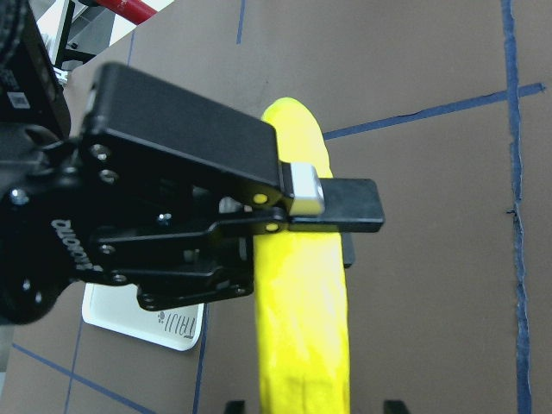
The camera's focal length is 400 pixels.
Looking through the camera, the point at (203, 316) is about 0.58 m away.
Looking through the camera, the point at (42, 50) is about 0.17 m away.
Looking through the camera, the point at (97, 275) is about 0.18 m away.
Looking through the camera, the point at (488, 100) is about 0.38 m away.
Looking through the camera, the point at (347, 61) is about 0.51 m away.
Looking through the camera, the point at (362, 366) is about 0.41 m away.
